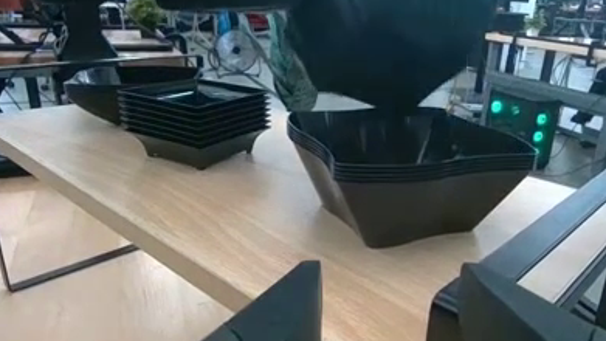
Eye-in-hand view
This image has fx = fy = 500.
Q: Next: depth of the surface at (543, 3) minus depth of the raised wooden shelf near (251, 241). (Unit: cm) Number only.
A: 262.8
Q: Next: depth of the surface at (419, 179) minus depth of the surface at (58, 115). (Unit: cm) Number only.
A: -23.3
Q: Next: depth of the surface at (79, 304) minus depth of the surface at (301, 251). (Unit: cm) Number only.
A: 18.7
